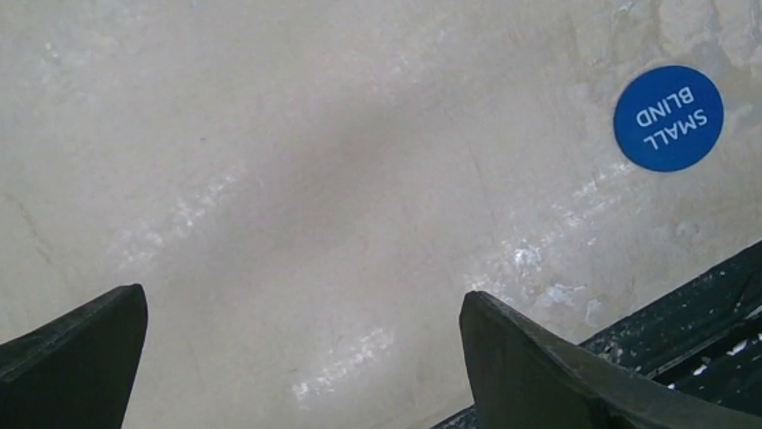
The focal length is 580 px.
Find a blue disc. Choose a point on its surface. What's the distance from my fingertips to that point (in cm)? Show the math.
Where the fingertips would meet: at (301, 301), depth ≈ 14.8 cm
Blue disc: at (668, 109), depth ≈ 26.6 cm
Forward = object depth - fingertip depth = 26.6 - 14.8 = 11.8 cm
Right of the fingertips ≈ 16.4 cm
Down from the fingertips ≈ -6.9 cm
Total distance = sqrt(forward^2 + right^2 + down^2) = sqrt(11.8^2 + 16.4^2 + (-6.9)^2) = 21.3 cm
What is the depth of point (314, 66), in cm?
27.2
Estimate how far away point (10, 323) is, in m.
0.30
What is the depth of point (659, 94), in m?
0.27
